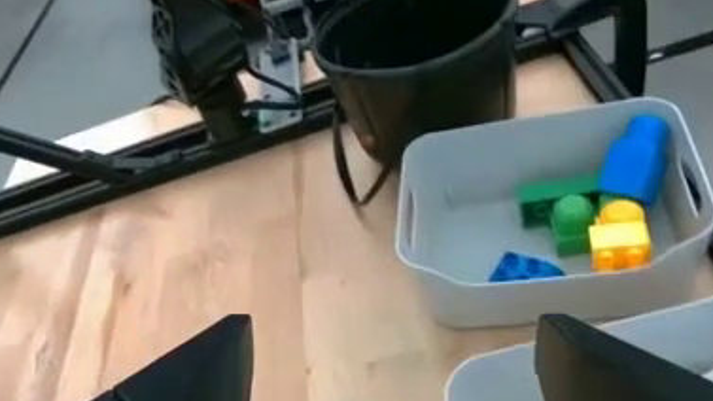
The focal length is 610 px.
[request] Estimate how far from the lens the point at (683, 91) is. In mm, please. A rough figure will do.
[reply] 1802 millimeters
[request] Tell me how far into the scene the point at (432, 174) sits, measured from the camera. In mm, please. A rough figure will do.
[reply] 497 millimeters
[request] How far back from the lens is the point at (314, 343) in mm? A rough figure will do.
[reply] 478 millimeters
[request] Straight-line distance, the point at (14, 345) to the point at (432, 174) in mm? A rough figure will do.
[reply] 439 millimeters
[request] Am I right that the point at (364, 328) is closer to the camera than the point at (14, 345), or not? (Y/N)
[reply] Y
[request] How much extra depth does the point at (205, 267) have over the point at (345, 70) in mm? A rough figure will do.
[reply] 96 millimeters
[request] Compute the norm of the vector from the point at (683, 91) to the point at (345, 70). In mm, please. A rough figure will do.
[reply] 1639 millimeters
[request] How much is the distance from the point at (314, 343) to the point at (205, 267) in mm? A rough figure will do.
[reply] 158 millimeters
